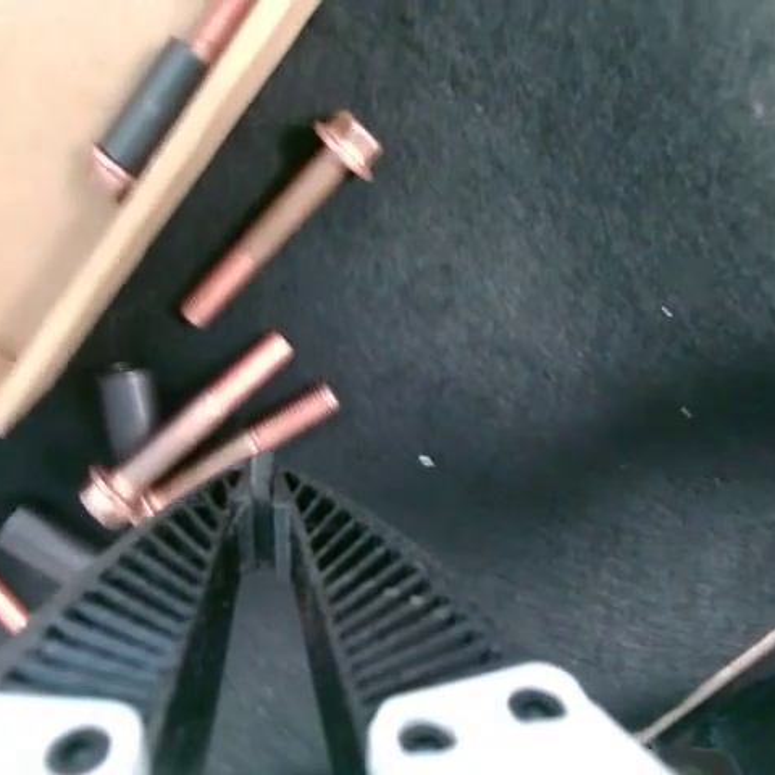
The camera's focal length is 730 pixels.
the sleeve at (131,409)_width: 0.6 inches.
viewer distance to the loose bolts at (275,225): 8.0 inches.
the sleeve at (131,409) → the loose bolts at (275,225) length: 2.8 inches.
the sleeve at (131,409) camera distance: 8.6 inches.
longest extent of the sleeve at (131,409): 1.0 inches.
